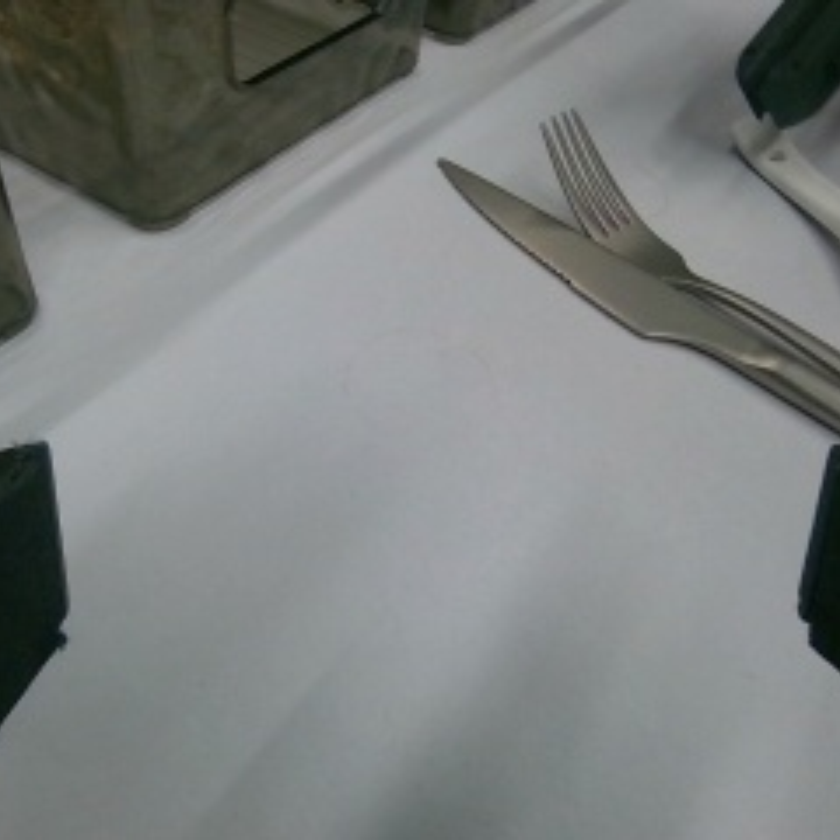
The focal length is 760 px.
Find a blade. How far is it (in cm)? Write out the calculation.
Position in the image: (656, 309)
Endpoints: (477, 208), (745, 360)
Size in pixels = √((745 − 477)² + (360 − 208)²) = 308 px
Real size ≈ 9.4 cm
Depth = focal length × real size ÷ size in pixels = 760 × 9.4 ÷ 308 = 23.2 cm
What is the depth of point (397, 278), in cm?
22.4
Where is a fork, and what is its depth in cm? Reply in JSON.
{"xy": [614, 225], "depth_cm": 24.6}
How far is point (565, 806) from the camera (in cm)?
13.6
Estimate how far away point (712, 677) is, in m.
0.154
